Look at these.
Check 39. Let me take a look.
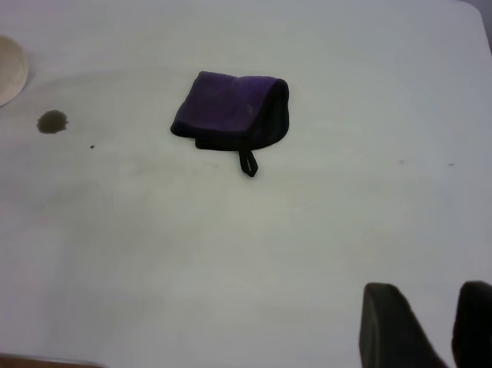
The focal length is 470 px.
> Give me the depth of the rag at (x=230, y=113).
57.9 cm
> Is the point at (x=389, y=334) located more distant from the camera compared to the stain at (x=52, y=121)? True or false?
false
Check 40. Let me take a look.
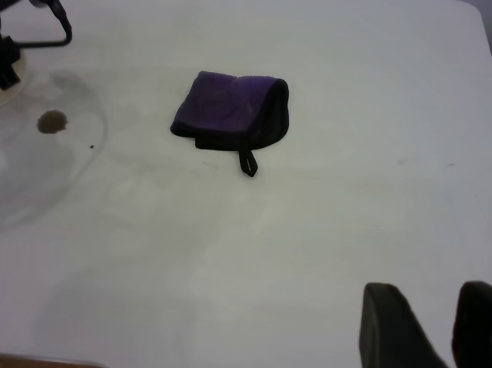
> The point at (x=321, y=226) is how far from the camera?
51.3 cm
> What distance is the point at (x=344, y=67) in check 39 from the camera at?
62.8 cm
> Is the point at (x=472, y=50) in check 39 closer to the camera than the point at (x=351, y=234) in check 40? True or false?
false
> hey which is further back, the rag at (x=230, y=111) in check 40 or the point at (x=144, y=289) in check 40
the rag at (x=230, y=111) in check 40
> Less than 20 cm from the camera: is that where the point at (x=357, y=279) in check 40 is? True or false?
false
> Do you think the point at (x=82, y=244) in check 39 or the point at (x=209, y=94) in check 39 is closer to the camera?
the point at (x=82, y=244) in check 39
